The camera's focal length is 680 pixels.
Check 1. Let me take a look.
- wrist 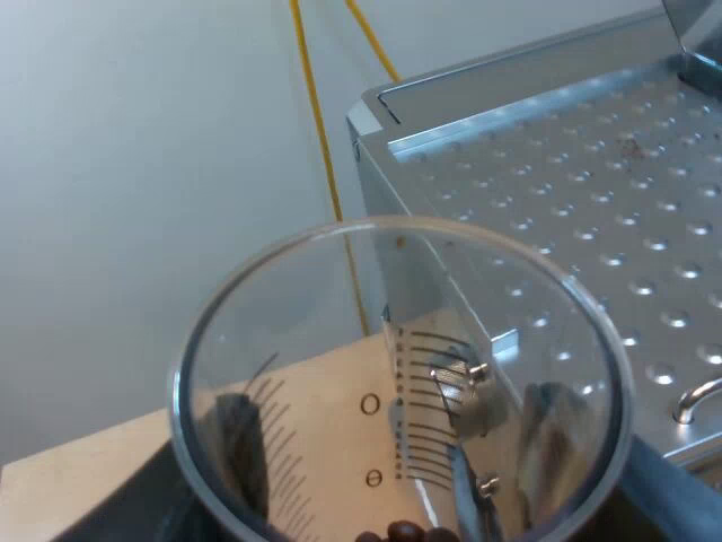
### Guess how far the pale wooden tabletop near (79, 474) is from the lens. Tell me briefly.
The pale wooden tabletop near (79, 474) appears at a camera distance of 0.637m.

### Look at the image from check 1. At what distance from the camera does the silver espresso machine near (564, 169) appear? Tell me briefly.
The range from the camera to the silver espresso machine near (564, 169) is 0.305m.

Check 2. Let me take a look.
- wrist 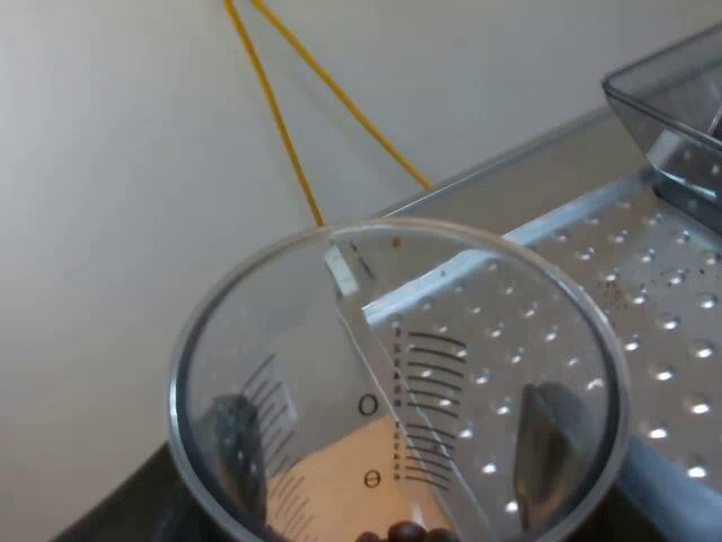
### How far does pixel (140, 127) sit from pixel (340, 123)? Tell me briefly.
Going straight from pixel (340, 123) to pixel (140, 127) covers 0.278m.

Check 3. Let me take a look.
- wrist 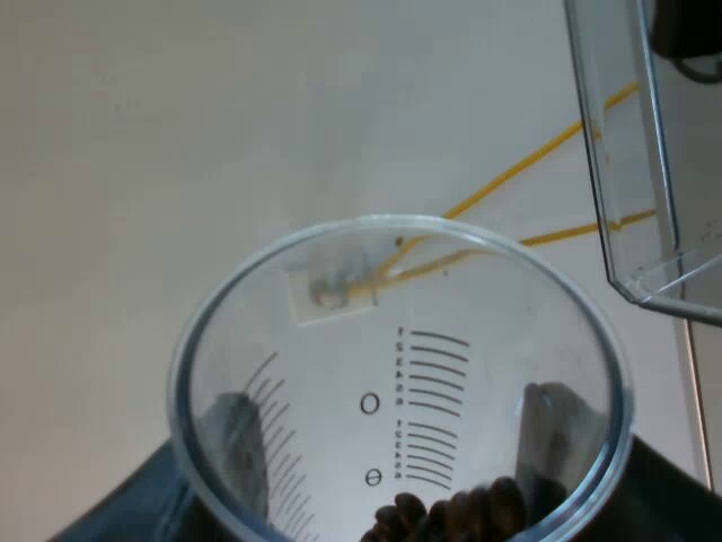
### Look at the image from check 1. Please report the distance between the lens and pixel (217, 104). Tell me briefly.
The distance from the camera to pixel (217, 104) is 0.991m.

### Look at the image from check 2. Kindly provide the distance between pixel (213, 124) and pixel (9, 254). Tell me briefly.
The actual distance between pixel (213, 124) and pixel (9, 254) is close to 0.331m.

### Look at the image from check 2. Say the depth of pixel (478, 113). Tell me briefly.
From the lens, pixel (478, 113) is about 1.082m away.

